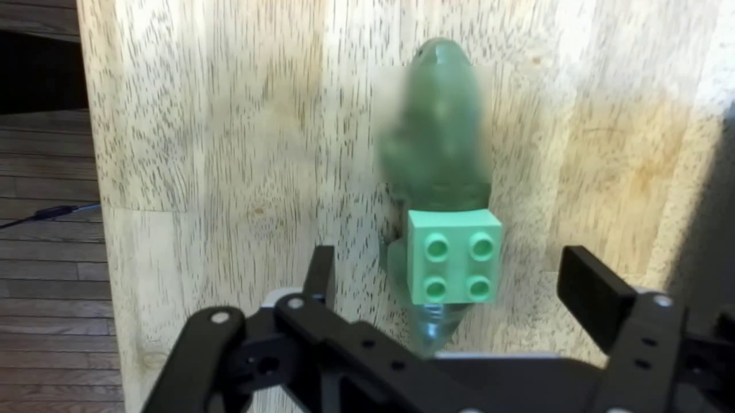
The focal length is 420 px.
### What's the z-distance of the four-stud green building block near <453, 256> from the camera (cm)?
approx. 15.4 centimetres

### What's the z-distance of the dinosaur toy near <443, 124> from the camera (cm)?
approx. 16.1 centimetres

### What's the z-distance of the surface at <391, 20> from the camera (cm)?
approx. 19.3 centimetres

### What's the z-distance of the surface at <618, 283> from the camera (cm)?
approx. 12.8 centimetres

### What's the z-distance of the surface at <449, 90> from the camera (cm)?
approx. 16.2 centimetres

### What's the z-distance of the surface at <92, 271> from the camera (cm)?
approx. 119.1 centimetres

